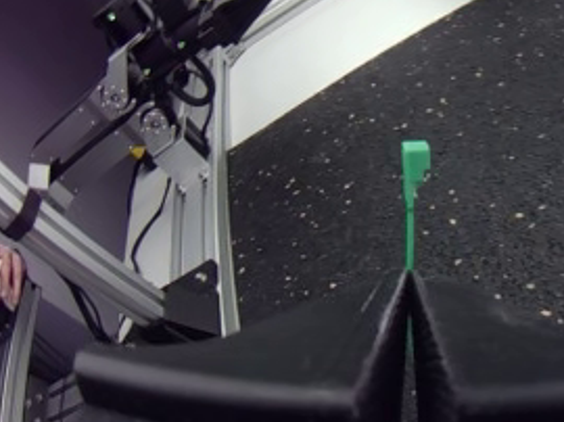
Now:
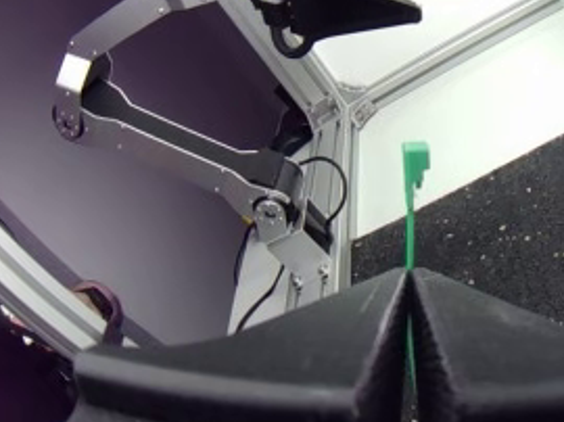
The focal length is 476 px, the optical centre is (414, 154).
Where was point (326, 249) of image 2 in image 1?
[205, 157]
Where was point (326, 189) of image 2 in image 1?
[202, 110]
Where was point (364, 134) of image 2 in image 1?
[235, 68]
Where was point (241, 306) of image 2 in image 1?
[134, 230]
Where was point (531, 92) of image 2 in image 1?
[379, 14]
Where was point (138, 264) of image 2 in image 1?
hidden
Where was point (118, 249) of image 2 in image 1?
hidden
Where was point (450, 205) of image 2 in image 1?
[308, 107]
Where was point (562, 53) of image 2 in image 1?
out of view
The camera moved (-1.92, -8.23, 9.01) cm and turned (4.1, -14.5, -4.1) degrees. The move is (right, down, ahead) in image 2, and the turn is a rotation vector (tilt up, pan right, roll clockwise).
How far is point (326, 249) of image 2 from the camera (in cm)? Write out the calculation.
Match in image 1: (205, 157)
Lens distortion: too large to triangulate
Depth ≈ 56.7 cm
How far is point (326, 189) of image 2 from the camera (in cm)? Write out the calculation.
Match in image 1: (202, 110)
Lens distortion: too large to triangulate
Depth ≈ 70.5 cm
